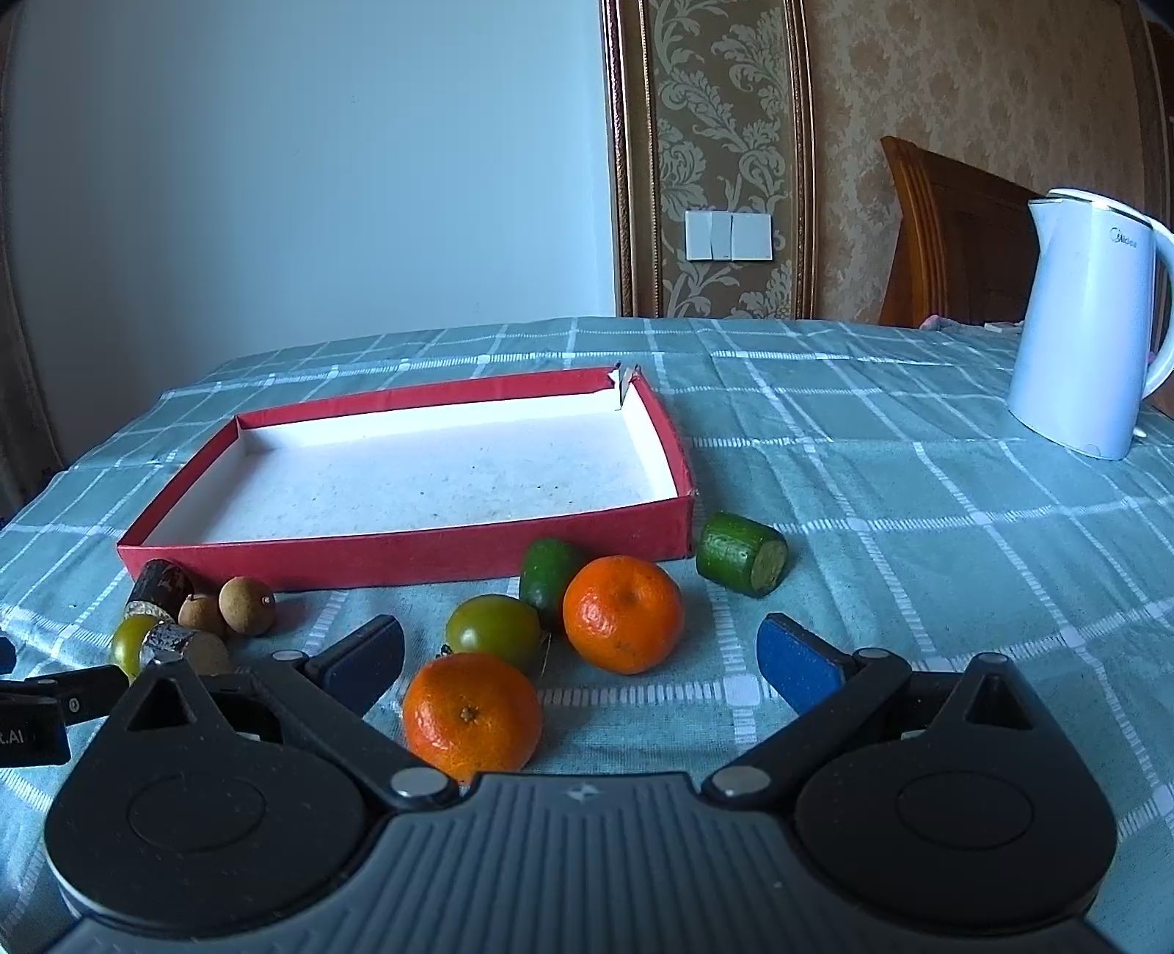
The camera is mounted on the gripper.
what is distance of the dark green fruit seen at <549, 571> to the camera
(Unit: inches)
8.4 in.
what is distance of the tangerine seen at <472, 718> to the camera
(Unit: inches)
5.7 in.
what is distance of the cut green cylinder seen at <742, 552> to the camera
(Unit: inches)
8.7 in.
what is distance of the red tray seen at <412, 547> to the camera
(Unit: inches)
9.0 in.
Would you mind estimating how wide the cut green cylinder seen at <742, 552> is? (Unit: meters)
0.031 m.
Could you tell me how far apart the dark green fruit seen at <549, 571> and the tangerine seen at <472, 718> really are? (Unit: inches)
3.1 in.
